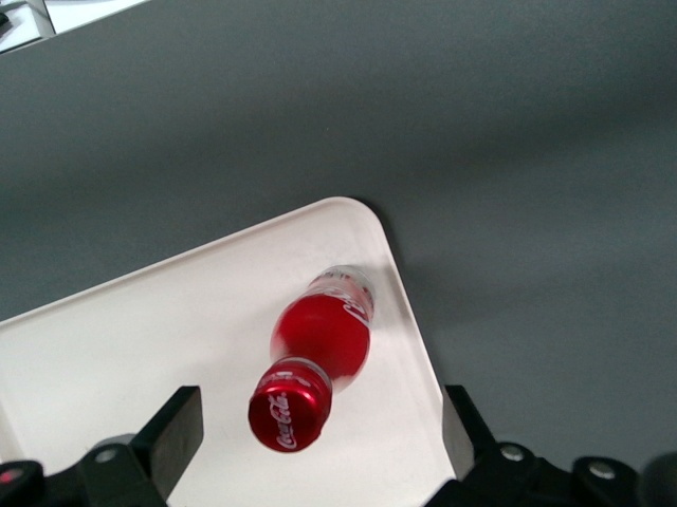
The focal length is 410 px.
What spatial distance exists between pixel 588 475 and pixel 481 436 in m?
0.025

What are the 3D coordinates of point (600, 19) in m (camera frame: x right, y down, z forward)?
(0.183, -0.168, 0.288)

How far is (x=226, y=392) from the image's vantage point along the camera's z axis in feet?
1.099

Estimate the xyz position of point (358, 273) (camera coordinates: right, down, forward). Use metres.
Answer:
(0.011, 0.015, 0.311)

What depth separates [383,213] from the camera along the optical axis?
312mm

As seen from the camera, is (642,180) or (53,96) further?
(53,96)

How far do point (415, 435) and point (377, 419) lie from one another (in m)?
0.033

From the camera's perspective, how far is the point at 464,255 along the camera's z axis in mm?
312

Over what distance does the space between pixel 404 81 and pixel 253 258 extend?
177mm

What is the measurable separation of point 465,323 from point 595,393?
0.379 ft

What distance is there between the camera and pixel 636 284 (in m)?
0.305

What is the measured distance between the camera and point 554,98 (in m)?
0.296

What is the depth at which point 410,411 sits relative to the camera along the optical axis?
1.064 ft

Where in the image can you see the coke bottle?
(317, 358)

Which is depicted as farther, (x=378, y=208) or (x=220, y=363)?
(x=220, y=363)

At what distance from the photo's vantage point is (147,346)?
0.336 meters

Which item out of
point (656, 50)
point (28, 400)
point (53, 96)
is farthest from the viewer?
point (28, 400)

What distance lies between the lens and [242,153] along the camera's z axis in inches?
12.38
